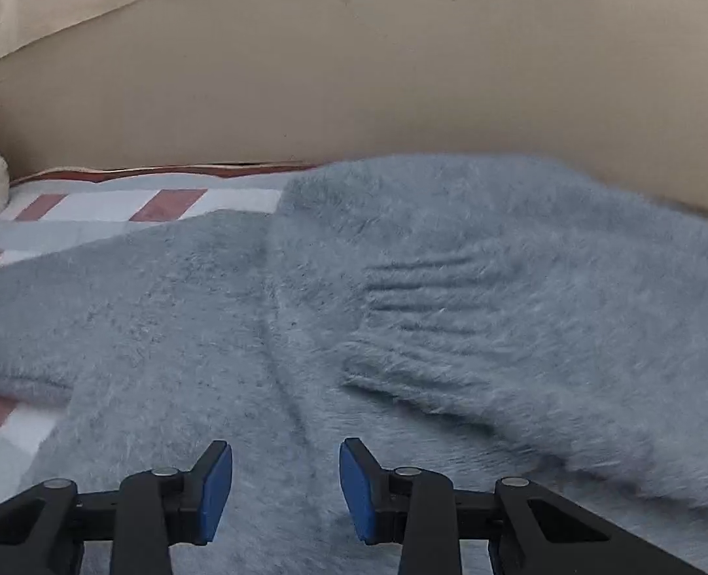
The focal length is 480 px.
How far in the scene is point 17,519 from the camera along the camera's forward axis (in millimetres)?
66

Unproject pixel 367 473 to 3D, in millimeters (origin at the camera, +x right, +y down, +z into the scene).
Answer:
(4, 41, 102)

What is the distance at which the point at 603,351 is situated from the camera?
0.235 metres

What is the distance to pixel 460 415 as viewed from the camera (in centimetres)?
21.8

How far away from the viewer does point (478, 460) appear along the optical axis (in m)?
0.209

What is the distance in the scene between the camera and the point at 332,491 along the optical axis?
206 mm

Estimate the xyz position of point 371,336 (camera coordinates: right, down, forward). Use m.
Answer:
(0.009, 0.025, 0.254)

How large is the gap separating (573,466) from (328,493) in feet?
0.377

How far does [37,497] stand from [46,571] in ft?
0.092

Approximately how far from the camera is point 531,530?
71 mm

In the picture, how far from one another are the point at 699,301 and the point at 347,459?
0.888ft

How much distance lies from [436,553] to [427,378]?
0.164 metres

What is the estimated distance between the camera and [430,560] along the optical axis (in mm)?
64

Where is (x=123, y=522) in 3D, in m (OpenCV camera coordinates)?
(-0.037, 0.038, 0.067)

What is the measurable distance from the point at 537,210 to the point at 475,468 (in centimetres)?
18.6

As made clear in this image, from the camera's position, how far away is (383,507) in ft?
0.290

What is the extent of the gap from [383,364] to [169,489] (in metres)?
0.157

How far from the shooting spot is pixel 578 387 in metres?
0.222
